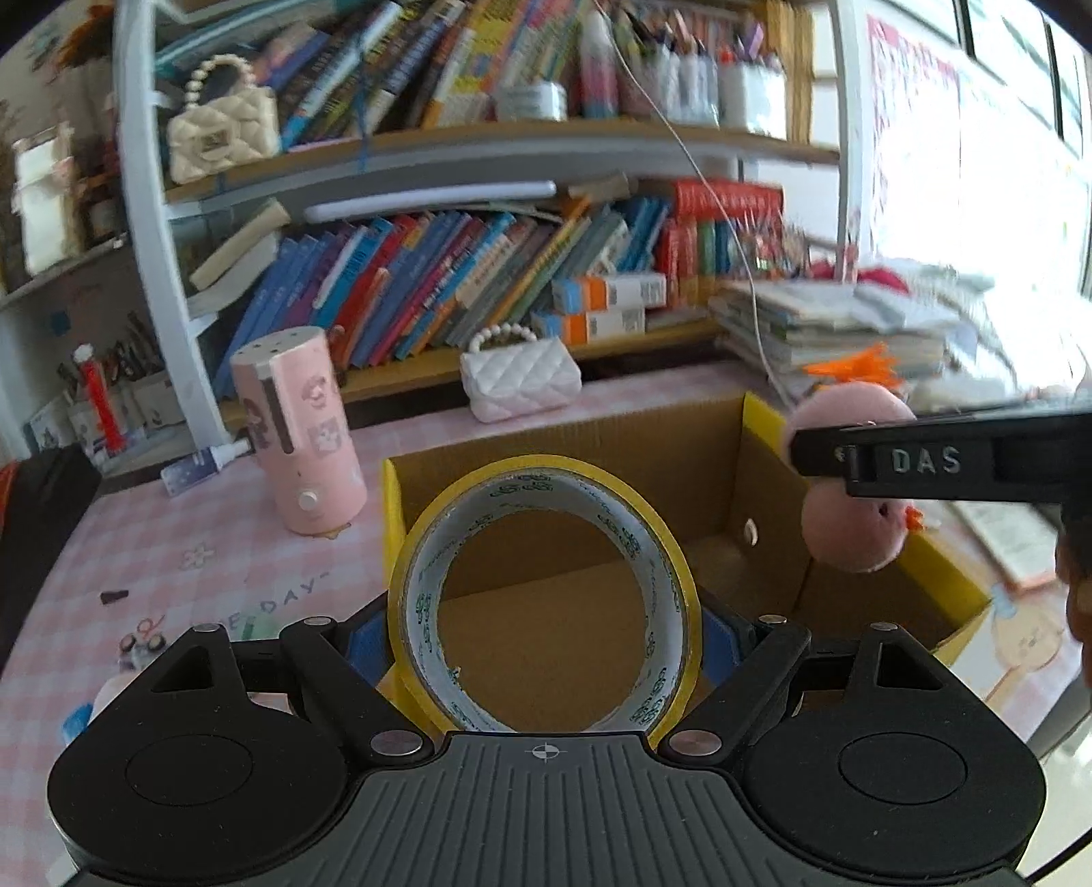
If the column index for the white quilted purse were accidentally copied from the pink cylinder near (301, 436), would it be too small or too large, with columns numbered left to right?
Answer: too small
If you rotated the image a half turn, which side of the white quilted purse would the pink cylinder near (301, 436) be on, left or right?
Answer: right
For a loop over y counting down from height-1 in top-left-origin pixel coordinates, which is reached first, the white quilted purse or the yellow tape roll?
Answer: the yellow tape roll
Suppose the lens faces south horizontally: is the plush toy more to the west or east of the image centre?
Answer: west
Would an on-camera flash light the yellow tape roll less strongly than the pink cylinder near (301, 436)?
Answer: no
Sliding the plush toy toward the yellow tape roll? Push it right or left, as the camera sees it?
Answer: left
